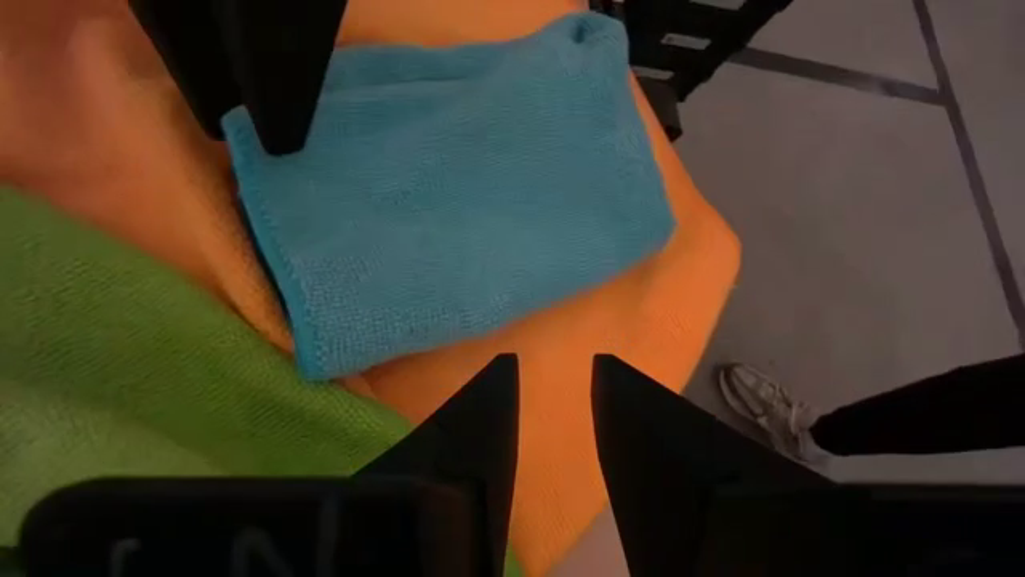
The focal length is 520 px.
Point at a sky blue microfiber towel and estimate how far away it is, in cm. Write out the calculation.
Location: (465, 201)
Edge pixels: (255, 238), (641, 122)
Apparent size = √((641 − 255)² + (238 − 122)²) = 403 px
Actual size ≈ 15.1 cm
Distance from the camera = focal length × actual size ÷ apparent size = 520 × 15.1 ÷ 403 = 19.5 cm
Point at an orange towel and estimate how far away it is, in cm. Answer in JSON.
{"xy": [104, 146], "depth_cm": 17.9}
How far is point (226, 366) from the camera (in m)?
0.161
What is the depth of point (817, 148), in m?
1.488
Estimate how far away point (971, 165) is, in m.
1.670
